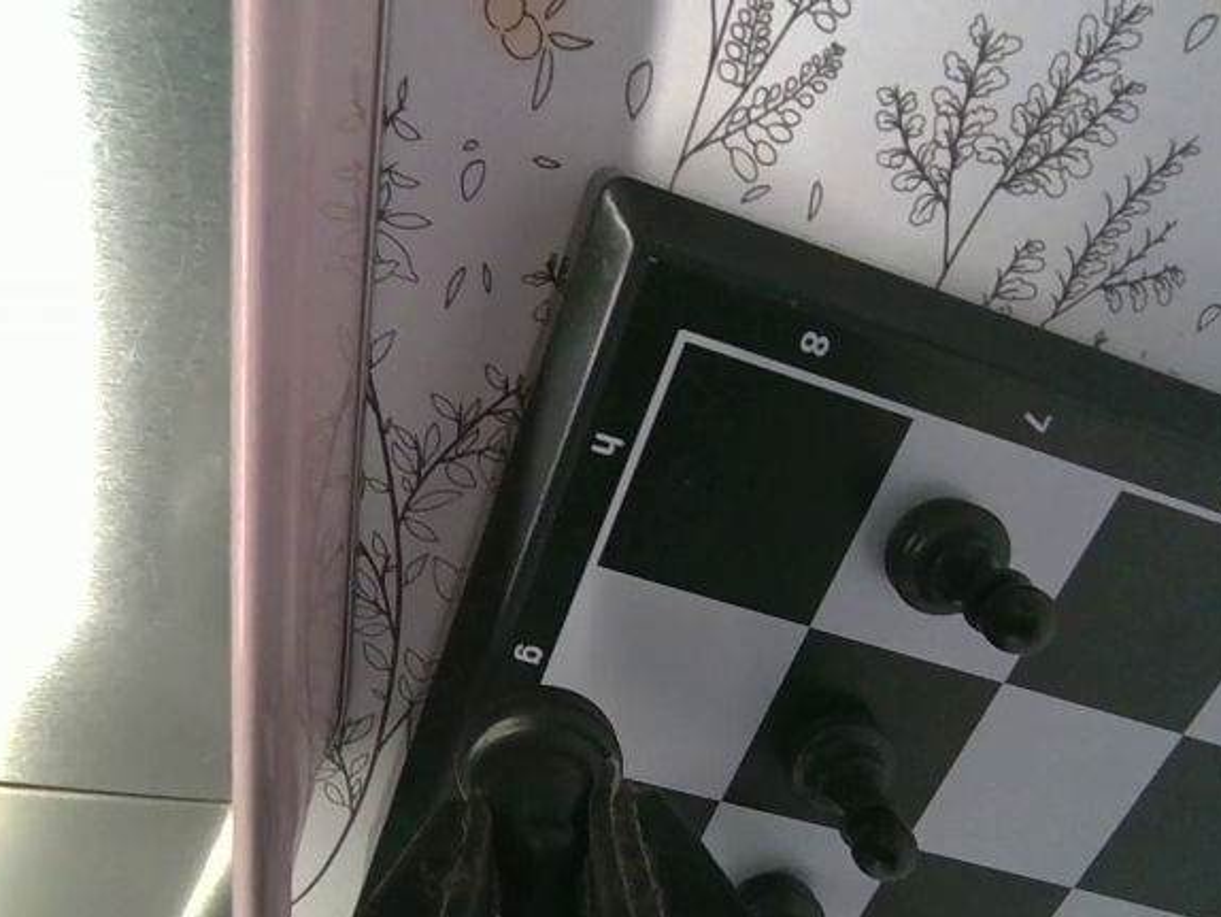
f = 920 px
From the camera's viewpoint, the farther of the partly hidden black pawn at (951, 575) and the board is the board.
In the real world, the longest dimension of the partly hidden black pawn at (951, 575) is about 2 centimeters.
